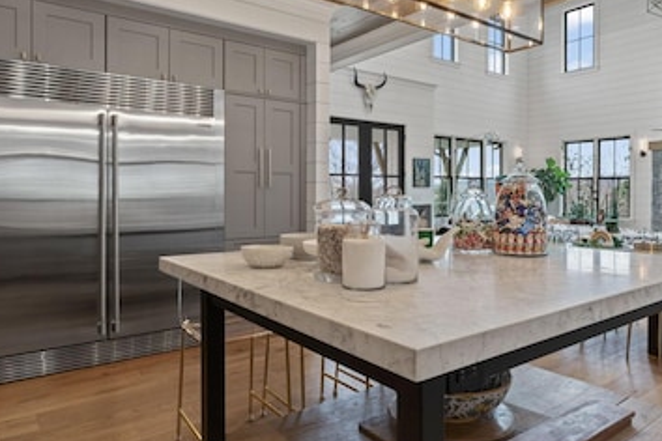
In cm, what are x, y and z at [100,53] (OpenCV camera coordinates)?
(-152, -112, 341)

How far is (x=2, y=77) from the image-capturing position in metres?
3.10

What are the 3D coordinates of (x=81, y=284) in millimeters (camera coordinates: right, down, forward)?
(-1622, 416, 3415)

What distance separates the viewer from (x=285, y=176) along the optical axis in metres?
4.25

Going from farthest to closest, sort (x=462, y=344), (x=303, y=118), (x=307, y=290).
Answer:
(x=303, y=118) → (x=307, y=290) → (x=462, y=344)

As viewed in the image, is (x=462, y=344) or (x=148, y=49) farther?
(x=148, y=49)

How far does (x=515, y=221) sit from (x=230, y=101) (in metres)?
2.66

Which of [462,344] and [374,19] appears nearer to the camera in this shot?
[462,344]

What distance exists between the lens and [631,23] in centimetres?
991

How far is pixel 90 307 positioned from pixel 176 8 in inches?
84.1

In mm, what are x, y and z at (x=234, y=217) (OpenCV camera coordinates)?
(-742, -28, 4011)

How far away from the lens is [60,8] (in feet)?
10.8

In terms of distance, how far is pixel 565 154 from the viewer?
36.7 feet

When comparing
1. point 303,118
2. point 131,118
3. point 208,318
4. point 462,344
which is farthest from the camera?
point 303,118

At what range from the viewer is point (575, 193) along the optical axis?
11066 millimetres

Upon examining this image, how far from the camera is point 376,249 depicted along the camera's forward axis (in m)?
1.30

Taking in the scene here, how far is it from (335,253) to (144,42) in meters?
2.82

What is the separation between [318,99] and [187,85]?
1.10 meters

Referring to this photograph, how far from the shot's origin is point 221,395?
188 cm

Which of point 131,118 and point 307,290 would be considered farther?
point 131,118

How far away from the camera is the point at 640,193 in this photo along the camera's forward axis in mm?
9889

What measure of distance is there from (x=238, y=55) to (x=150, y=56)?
26.7 inches

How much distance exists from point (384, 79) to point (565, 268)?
24.8 ft
